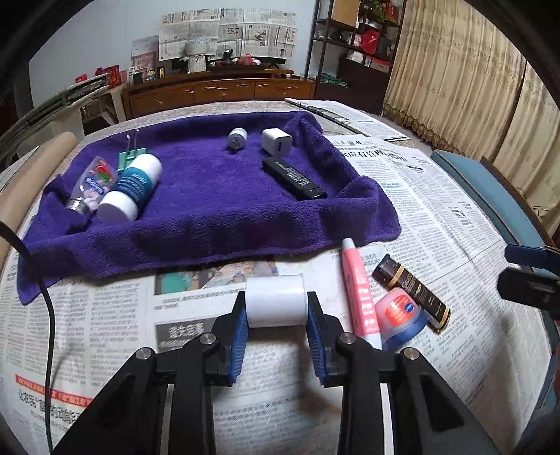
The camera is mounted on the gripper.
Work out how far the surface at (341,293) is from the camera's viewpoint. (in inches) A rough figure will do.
Somewhere near 5 in.
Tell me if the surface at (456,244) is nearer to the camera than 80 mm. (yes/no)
no
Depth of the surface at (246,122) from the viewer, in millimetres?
Approximately 258 mm.
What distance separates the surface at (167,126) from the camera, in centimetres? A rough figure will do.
23 cm from the camera.
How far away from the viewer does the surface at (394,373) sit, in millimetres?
Its depth is about 62 mm.
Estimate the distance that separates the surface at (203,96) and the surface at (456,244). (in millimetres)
It's about 2016 mm.
